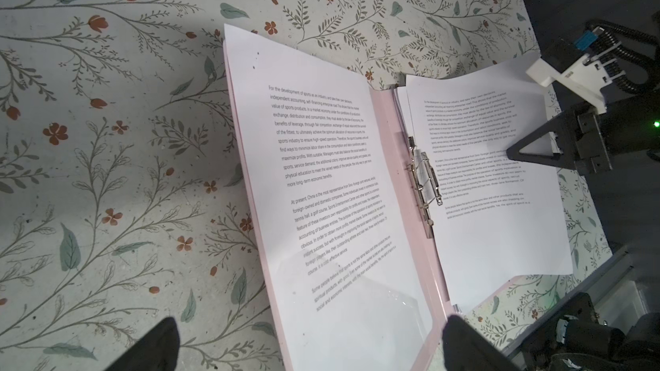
how far to the sheet at (501, 239) from the fingertips
(Unit: m) Round it. Answer in a sentence.
The gap is 0.44 m.
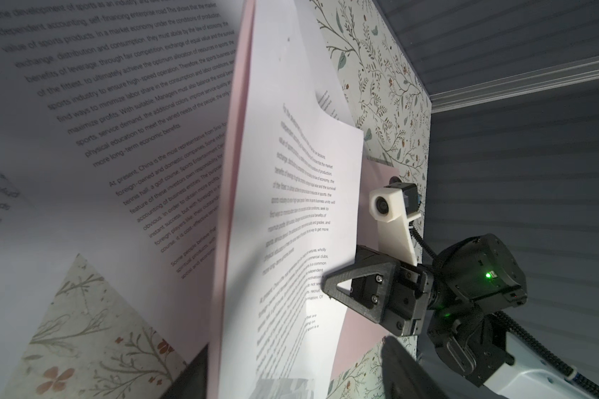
how far to the sheet at (274, 270) from the fingertips
(Unit: m) Round it. Answer in a sentence.
The gap is 0.04 m.
